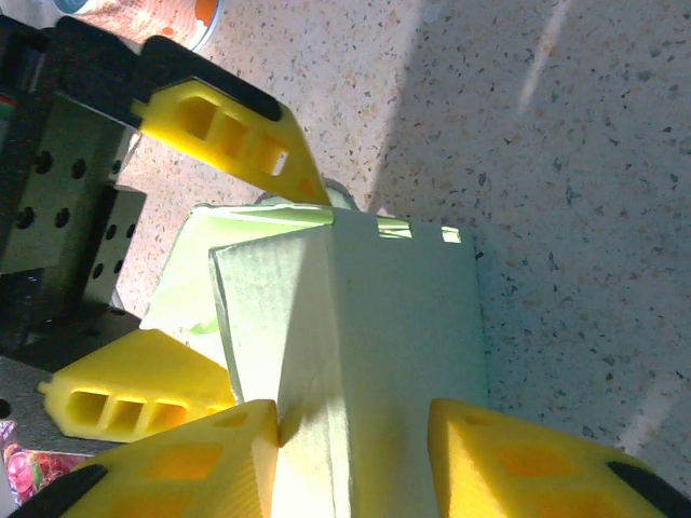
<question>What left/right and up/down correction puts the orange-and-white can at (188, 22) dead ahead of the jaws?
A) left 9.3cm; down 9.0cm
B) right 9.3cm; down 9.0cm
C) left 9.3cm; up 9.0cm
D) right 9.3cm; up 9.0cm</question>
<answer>C) left 9.3cm; up 9.0cm</answer>
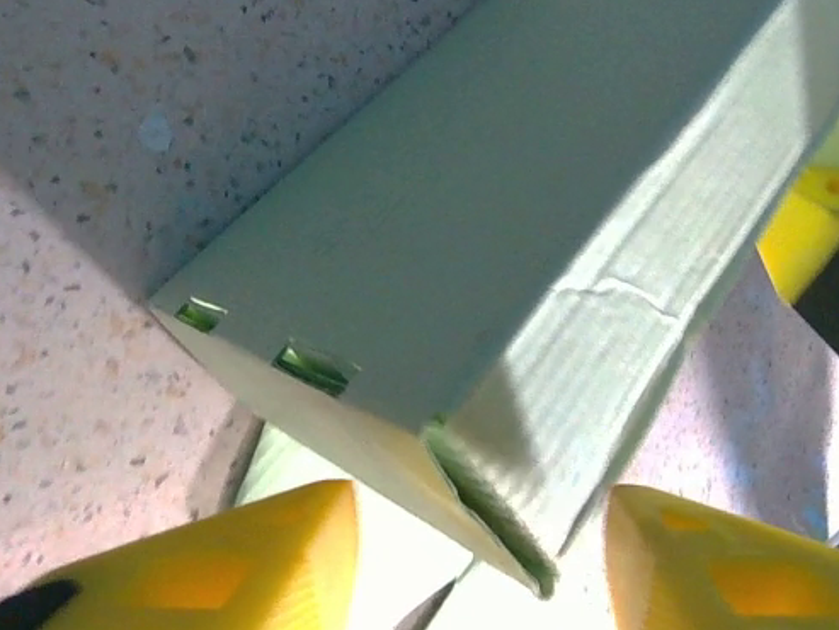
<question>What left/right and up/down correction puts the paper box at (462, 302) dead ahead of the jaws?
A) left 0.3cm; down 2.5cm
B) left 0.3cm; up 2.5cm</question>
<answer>B) left 0.3cm; up 2.5cm</answer>
